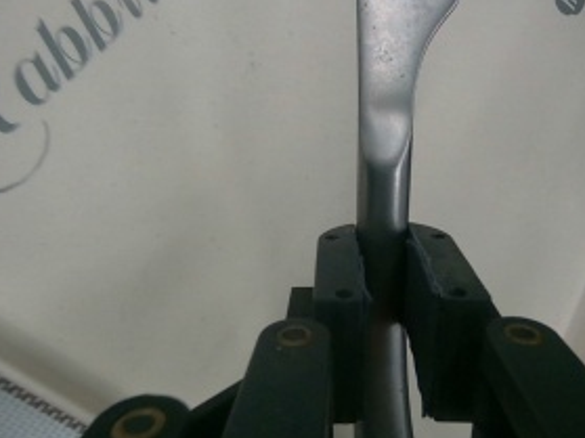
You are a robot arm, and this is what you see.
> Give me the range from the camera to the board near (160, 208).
0.145 metres.
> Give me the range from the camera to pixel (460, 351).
0.063 metres.
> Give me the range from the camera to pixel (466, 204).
0.179 metres.
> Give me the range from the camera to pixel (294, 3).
0.170 metres.
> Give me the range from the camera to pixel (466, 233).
0.176 metres.
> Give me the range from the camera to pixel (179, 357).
0.139 metres.
